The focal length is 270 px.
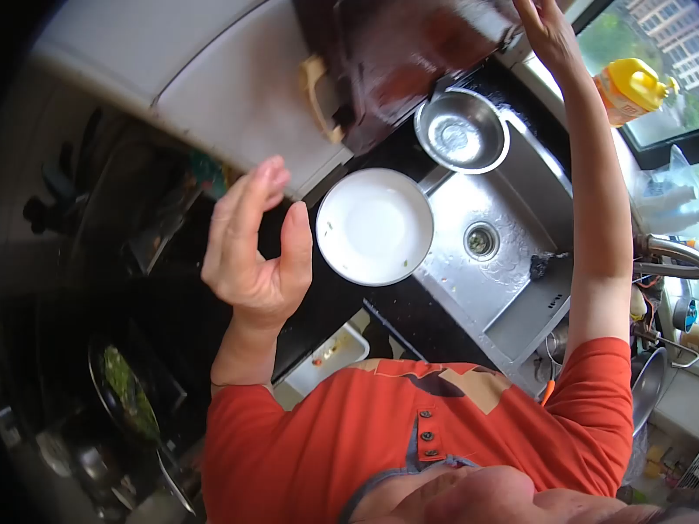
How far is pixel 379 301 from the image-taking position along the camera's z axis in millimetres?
495

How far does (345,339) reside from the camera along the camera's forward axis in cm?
68.3

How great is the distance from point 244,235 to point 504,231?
71.3cm

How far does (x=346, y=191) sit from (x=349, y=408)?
346 mm

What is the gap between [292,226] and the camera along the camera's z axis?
161mm

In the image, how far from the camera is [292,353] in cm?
53.6

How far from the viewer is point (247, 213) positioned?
0.468 feet

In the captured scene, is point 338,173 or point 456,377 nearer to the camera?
point 456,377

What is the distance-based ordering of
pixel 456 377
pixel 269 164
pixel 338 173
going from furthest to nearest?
pixel 338 173
pixel 456 377
pixel 269 164

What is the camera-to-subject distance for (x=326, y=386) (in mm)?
324

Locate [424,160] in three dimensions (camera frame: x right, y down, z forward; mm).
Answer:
(145, -203, 494)

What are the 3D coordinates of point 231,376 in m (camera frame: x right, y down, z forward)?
(-0.154, 0.143, 0.298)

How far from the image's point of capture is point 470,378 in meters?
0.29

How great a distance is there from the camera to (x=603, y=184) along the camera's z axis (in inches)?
6.38

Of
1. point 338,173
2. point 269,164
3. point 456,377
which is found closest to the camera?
point 269,164

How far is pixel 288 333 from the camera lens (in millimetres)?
527

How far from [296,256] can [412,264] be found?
322mm

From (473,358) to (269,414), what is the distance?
40.9 centimetres

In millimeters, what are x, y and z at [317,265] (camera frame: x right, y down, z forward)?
(-60, 6, 504)

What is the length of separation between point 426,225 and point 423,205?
3.5cm

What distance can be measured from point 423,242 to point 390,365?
0.715 feet
